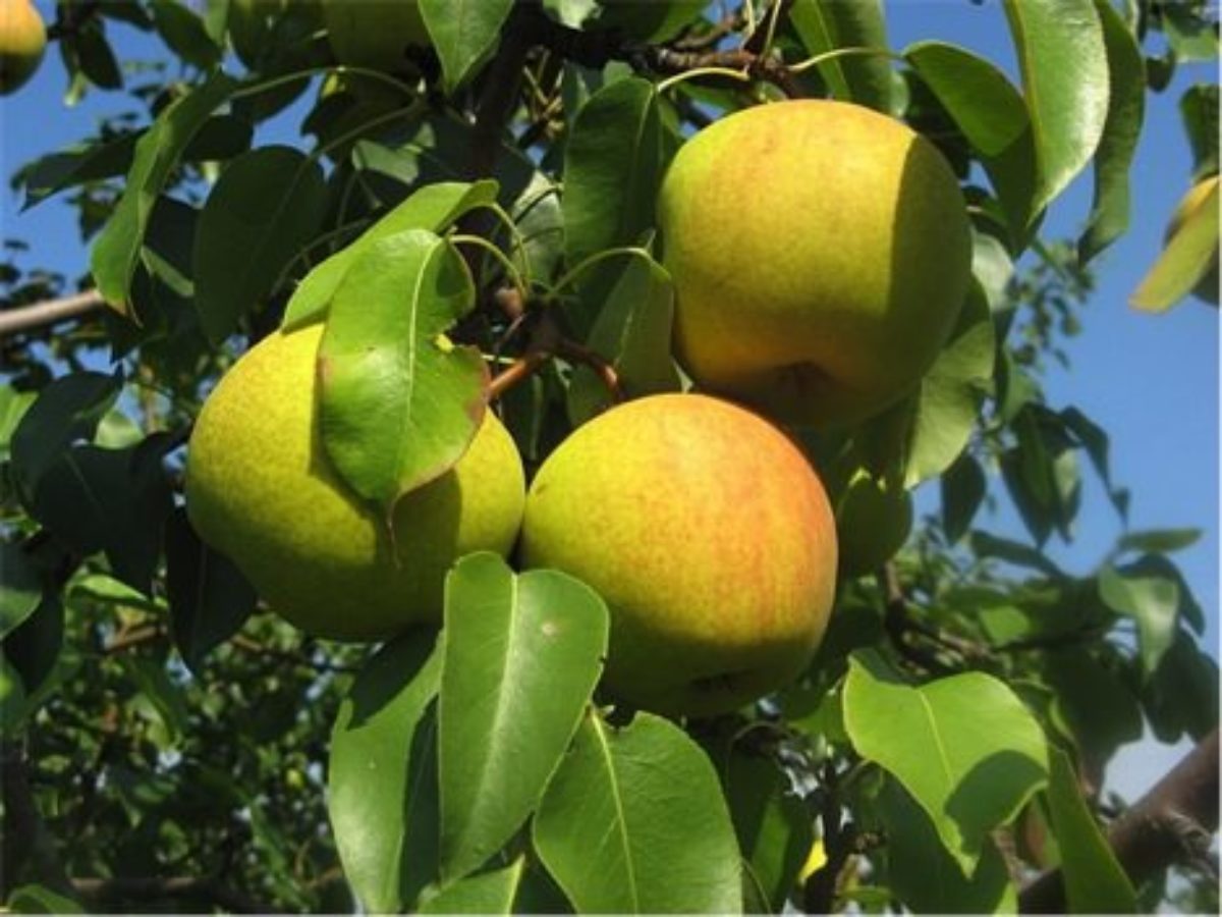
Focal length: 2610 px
> I want to know how far the fruit cluster @ (646, 475) is from the camera. (Unit: metres) Number only.
0.578
> From where this photo was taken, how far away is the pear @ (328, 521)? (Unit: metres) Number only.
0.570
> The leaf @ (508, 697) to the fruit cluster @ (646, 475), how far? (Unit: metres) Number only.
0.065
> how much further is the spot at (599, 168) than the leaf @ (508, 697) from the cam
(Unit: metres) Number only.
0.130
> What's the length of the vector from the spot at (954, 267) to the pear @ (328, 521)? (Unit: metres) Number only.
0.161
> Tell me the distance between the camera and the spot at (954, 267). (Unit: metres) Number only.
0.617
> The spot at (795, 584) — depth? (Unit: metres) Number only.
0.586
> The spot at (693, 514) — depth? (Unit: metres) Number only.
0.577
